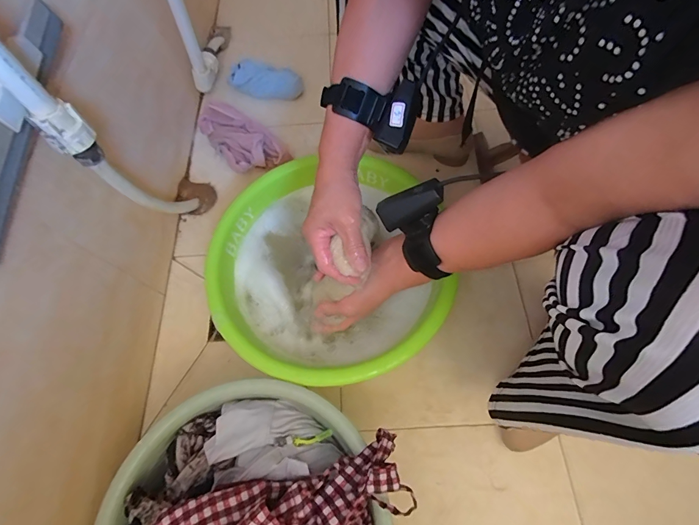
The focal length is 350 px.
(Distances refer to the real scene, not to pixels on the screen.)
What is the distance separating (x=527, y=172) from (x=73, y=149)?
1.508 feet

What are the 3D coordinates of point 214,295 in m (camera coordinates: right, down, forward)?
(-0.187, 0.045, 0.481)

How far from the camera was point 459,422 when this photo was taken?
50.7cm

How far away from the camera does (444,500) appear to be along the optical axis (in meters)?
0.466

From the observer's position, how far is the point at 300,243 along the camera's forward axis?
559 millimetres

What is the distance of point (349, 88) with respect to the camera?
35.6 centimetres

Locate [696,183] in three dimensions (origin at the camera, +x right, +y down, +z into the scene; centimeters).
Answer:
(15.8, -3.6, 15.8)

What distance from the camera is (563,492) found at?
0.460 metres

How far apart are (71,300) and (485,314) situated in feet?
1.880

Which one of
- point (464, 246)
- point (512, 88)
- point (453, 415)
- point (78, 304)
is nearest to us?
point (512, 88)

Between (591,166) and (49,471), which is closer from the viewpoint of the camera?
(591,166)

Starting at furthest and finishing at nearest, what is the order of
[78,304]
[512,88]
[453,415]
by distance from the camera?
1. [453,415]
2. [78,304]
3. [512,88]

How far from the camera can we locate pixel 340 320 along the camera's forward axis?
1.585ft

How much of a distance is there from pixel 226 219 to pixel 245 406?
0.265 meters

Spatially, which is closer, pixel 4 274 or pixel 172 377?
pixel 4 274

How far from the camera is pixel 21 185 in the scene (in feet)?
1.176

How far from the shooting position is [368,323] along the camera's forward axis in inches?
19.67

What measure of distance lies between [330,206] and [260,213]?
0.735 feet

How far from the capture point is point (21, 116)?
353 millimetres

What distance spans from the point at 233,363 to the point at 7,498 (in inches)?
11.07

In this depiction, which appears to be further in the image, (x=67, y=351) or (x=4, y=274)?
(x=67, y=351)

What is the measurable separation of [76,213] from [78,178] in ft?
0.161

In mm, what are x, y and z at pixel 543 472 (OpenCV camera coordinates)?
(262, 284, 471)
